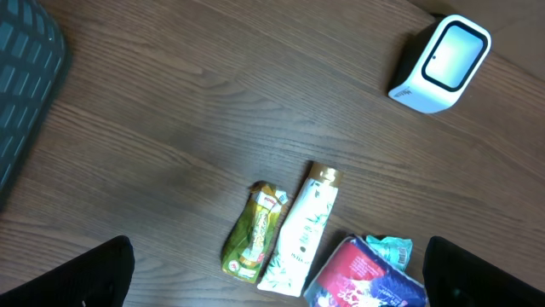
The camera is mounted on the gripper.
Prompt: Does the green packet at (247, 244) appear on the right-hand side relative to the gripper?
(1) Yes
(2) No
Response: (2)

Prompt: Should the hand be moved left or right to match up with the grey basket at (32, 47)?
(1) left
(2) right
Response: (1)

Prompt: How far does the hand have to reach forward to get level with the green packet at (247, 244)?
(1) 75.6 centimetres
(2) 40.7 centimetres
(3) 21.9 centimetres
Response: (3)

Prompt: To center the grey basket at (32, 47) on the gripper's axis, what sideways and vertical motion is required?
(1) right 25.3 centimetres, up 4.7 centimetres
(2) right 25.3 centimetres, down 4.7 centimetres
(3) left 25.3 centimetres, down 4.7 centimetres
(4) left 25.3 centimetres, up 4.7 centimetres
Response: (4)

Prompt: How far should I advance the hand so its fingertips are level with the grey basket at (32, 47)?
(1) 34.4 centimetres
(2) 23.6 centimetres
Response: (2)

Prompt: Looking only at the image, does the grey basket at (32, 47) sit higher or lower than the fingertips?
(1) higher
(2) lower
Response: (1)

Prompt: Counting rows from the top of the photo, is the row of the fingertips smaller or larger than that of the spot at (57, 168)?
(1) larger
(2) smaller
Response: (1)

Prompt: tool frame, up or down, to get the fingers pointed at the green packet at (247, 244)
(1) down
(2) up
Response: (1)

